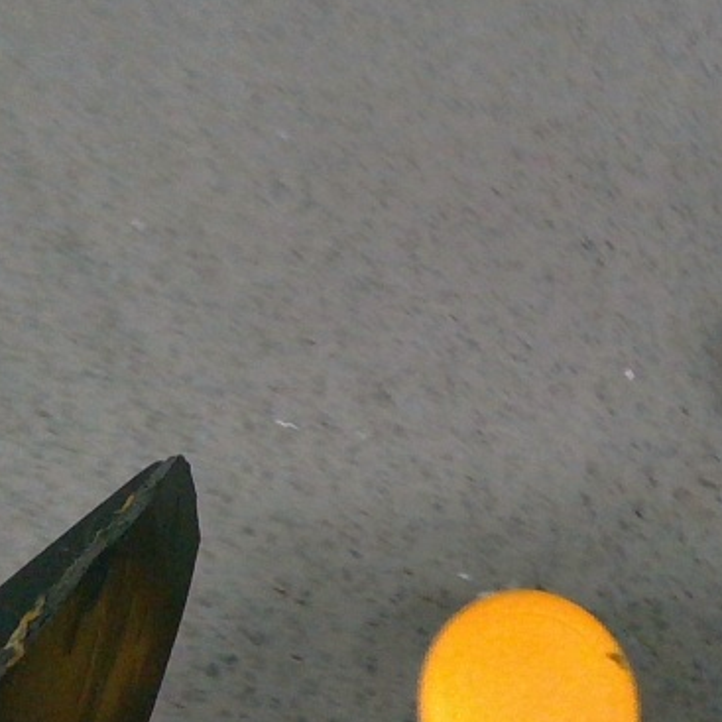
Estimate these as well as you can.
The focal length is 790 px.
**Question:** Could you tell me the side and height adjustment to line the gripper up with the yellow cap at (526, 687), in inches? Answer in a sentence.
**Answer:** Shift 0.3 in right and 2.1 in down.

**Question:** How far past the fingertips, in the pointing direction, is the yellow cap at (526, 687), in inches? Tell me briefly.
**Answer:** 0.2 in forward.

